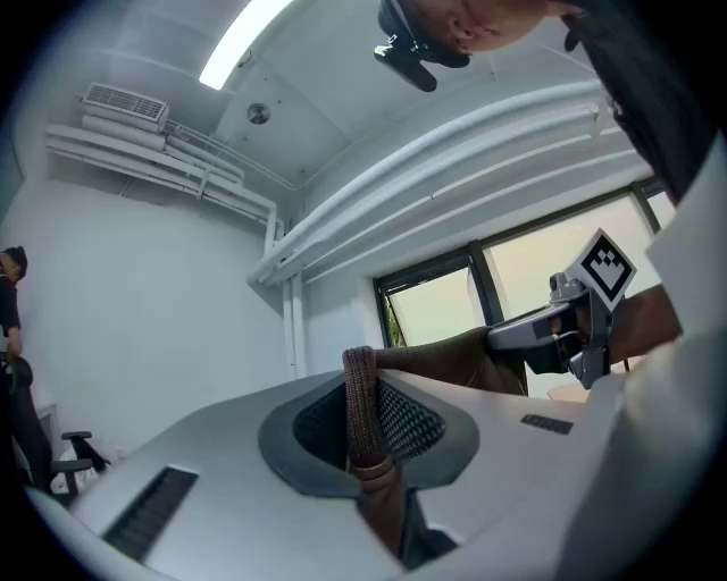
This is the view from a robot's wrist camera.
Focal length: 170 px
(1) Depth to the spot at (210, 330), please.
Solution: Roughly 4.2 ft
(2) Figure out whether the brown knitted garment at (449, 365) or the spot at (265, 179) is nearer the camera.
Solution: The brown knitted garment at (449, 365)
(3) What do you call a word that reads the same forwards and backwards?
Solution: A palindrome
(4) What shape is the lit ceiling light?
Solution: A long, narrow strip
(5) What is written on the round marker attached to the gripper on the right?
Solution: The marker isn't round; it's a square black-and-white one with a pixel-like pattern and no writing.
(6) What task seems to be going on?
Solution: Someone seems to be handling a brown garment with hand-held grippers.
